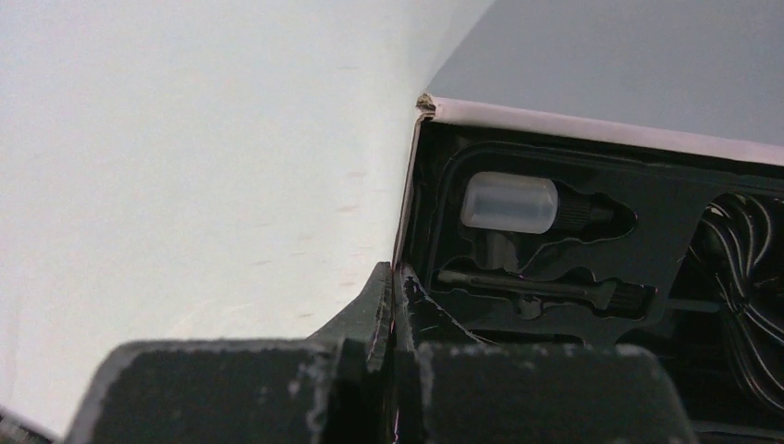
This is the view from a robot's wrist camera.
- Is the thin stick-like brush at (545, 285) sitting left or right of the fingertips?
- Compared with the jaws, the thin stick-like brush at (545, 285) is off to the right.
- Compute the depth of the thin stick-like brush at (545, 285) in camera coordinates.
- Seen from the camera, the thin stick-like brush at (545, 285) lies at a depth of 147 mm.
